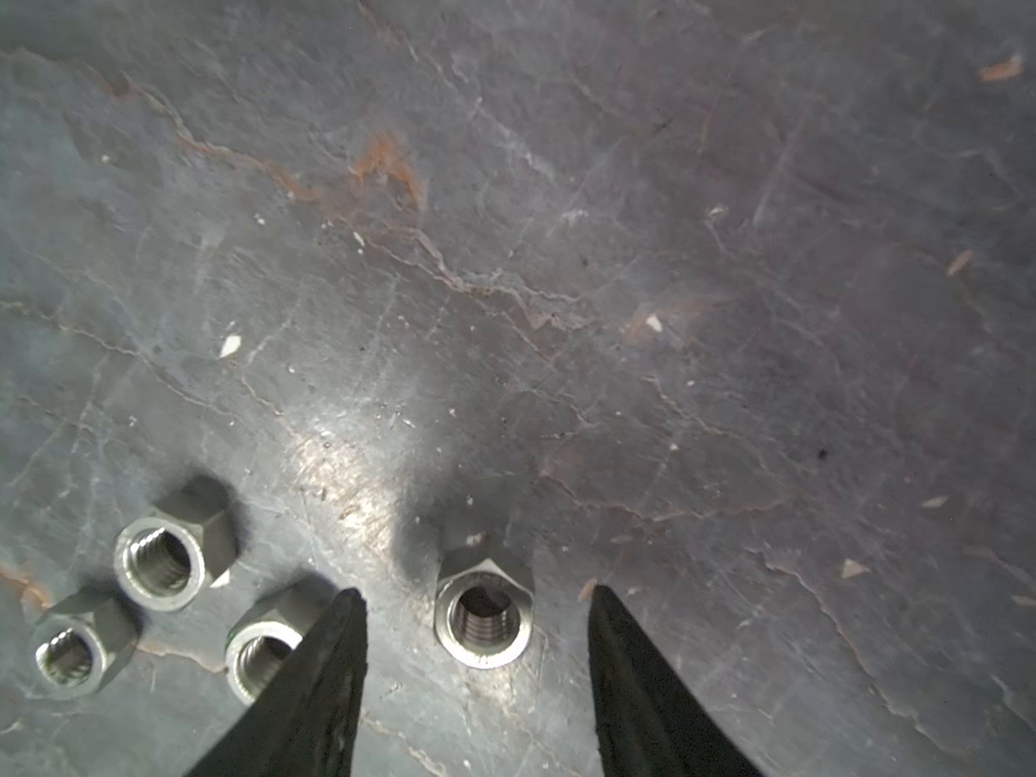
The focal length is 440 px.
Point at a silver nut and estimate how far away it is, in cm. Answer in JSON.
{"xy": [83, 640], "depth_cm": 12.0}
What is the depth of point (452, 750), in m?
0.121
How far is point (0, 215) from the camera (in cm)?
11.3
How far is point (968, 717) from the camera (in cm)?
11.1
